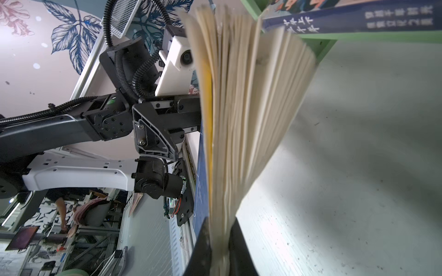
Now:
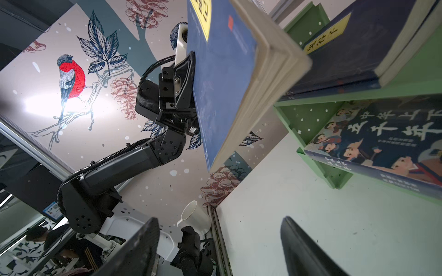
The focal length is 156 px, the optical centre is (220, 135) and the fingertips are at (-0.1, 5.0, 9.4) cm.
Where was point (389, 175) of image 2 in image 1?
[381, 7]
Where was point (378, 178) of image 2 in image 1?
[360, 27]
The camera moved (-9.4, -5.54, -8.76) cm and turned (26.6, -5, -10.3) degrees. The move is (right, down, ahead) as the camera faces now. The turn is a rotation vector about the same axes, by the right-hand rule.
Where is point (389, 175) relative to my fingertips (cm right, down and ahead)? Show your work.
Match in image 1: (381, 7)
Lens distortion: small, but non-square pixels can throw off triangulation
Estimated depth: about 19.9 cm
Right of the camera: about 21.8 cm
Down from the camera: about 4.8 cm
From the fingertips = (right, down, depth) - fingertips = (21.8, 4.8, 19.9) - (-0.1, 5.0, 9.4) = (21.9, -0.2, 10.5) cm
Would the fingertips close on that exact spot? no
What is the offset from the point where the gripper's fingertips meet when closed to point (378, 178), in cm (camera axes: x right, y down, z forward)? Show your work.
Match in image 1: (360, 27)
Lens distortion: small, but non-square pixels can throw off triangulation
Estimated depth: about 21.9 cm
Right of the camera: about 22.3 cm
Down from the camera: about 5.7 cm
From the fingertips = (right, down, depth) - fingertips = (22.3, 5.7, 21.9) - (-0.1, 5.0, 9.4) = (22.4, 0.7, 12.5) cm
Would the fingertips close on that exact spot? no
